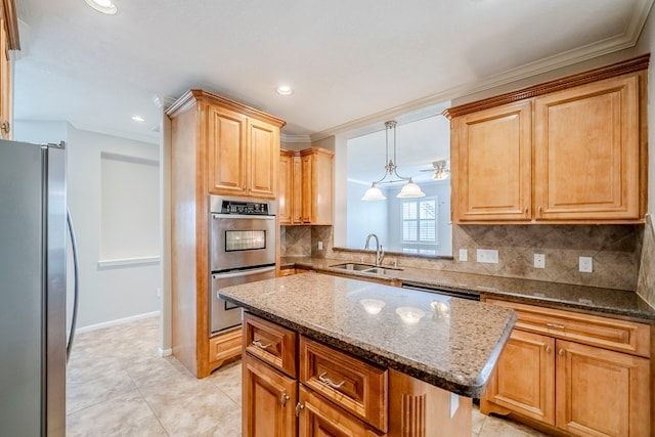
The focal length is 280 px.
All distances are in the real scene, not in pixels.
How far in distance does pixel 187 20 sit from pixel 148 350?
321 cm

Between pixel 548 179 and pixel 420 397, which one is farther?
pixel 548 179

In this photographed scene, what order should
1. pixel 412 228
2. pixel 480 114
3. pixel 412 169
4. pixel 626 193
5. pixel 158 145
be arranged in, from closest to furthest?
pixel 626 193
pixel 480 114
pixel 158 145
pixel 412 169
pixel 412 228

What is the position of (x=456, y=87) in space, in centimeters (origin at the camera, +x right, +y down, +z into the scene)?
(124, -125, 265)

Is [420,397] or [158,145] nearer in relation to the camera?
[420,397]

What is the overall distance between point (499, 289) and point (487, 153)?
1089 mm

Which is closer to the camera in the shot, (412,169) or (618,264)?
(618,264)

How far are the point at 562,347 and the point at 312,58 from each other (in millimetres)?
2662

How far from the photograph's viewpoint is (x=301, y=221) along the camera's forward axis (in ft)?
12.8

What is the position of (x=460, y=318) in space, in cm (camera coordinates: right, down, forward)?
(54, 41, 114)

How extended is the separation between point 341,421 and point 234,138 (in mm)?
2453

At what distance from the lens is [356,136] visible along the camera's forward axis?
4.04 meters

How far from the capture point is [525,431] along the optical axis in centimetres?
191

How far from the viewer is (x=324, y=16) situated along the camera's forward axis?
69.6 inches

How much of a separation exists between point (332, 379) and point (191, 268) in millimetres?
1957

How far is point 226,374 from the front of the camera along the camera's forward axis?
261 cm

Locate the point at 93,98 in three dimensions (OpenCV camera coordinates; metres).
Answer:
(-2.42, -1.24, 2.87)

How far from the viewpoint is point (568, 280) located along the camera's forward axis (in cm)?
217

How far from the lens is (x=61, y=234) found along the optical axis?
111 cm

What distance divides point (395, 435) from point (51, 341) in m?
1.31

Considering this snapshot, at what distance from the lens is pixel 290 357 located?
1169mm

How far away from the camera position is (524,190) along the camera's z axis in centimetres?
212

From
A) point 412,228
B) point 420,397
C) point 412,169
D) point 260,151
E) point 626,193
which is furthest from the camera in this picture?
point 412,228
